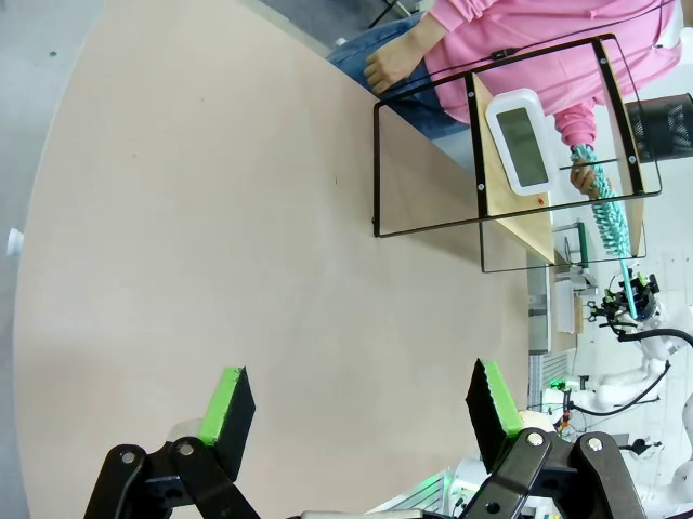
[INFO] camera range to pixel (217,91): 12.7 in
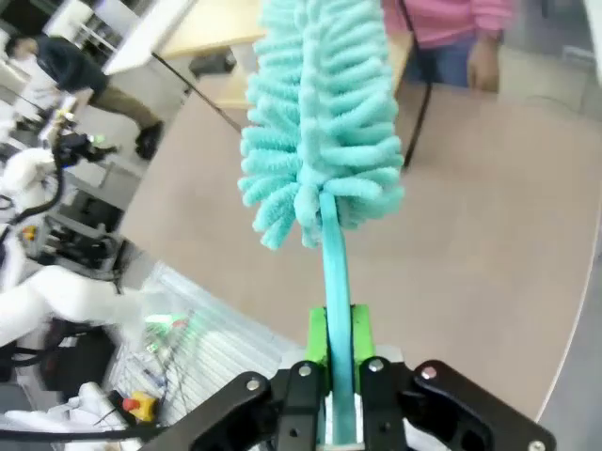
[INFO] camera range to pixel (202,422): 3.3 in
